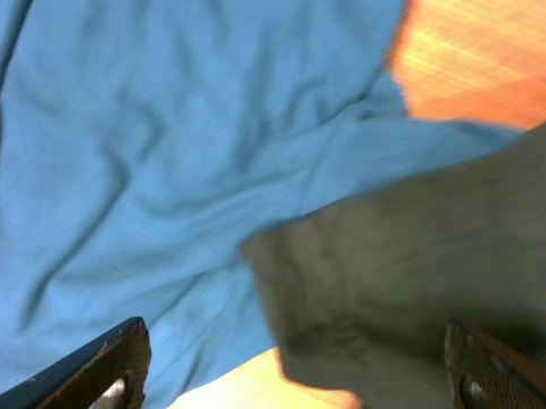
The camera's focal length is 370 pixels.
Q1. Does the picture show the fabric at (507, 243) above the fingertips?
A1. yes

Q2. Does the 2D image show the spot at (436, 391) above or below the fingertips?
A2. below

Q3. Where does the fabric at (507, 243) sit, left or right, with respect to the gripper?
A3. right

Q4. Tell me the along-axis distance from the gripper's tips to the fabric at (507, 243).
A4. 4.9 in

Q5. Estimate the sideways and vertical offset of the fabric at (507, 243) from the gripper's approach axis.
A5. right by 5.1 in, down by 1.9 in

